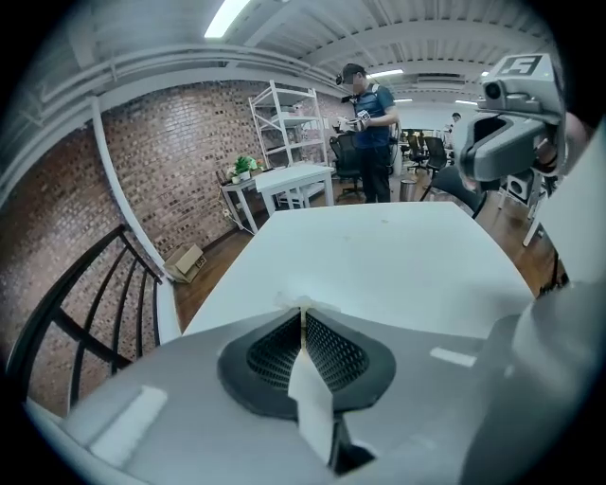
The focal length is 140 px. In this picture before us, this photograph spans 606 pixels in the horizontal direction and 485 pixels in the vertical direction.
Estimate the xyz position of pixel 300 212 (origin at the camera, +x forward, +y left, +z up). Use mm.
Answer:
(446, 9, 85)

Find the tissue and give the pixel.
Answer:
(316, 307)

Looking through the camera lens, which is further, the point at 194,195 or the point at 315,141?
the point at 315,141

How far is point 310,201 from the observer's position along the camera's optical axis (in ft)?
8.439

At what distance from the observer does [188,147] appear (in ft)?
4.440

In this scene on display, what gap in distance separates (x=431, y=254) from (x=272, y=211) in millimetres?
978

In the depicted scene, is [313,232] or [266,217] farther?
[266,217]

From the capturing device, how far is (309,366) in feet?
0.415

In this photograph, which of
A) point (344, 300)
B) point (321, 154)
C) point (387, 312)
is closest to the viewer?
point (387, 312)

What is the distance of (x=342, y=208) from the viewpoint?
0.407 metres

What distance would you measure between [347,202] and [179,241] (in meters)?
2.588

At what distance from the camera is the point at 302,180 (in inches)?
38.62

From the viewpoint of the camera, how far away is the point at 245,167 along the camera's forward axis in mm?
1447

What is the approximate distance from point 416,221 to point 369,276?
0.683 ft

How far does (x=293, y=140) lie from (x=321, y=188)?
1.020 metres

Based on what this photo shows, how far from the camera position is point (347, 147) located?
216.1 centimetres

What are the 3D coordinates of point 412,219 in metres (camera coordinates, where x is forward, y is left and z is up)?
(0.296, -0.261, 0.049)

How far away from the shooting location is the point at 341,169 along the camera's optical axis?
2194mm
